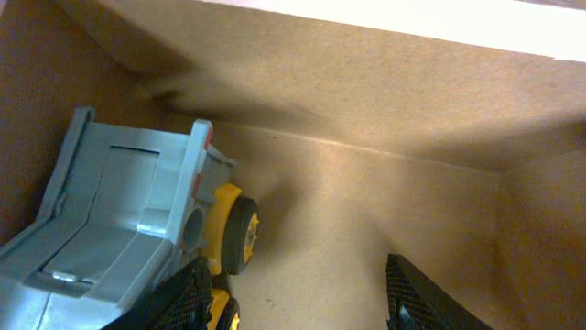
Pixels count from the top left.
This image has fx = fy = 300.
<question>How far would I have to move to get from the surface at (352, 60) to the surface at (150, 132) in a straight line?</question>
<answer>Best guess: 0.067 m.</answer>
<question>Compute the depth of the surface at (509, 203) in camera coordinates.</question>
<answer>It's roughly 0.139 m from the lens.</answer>
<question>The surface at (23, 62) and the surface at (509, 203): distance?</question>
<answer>The distance is about 0.193 m.</answer>
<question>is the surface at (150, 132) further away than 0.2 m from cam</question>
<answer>no</answer>
